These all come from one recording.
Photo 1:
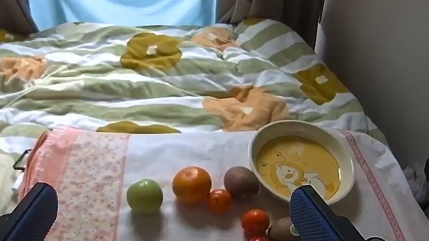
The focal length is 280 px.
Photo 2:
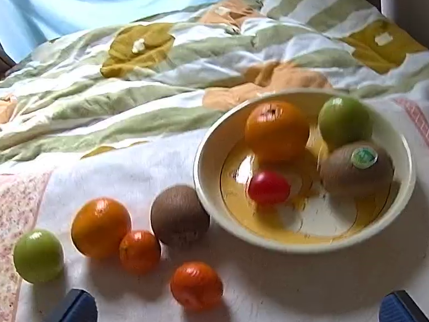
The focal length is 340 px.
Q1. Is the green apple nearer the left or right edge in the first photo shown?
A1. left

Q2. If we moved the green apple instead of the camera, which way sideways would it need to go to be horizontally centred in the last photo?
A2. left

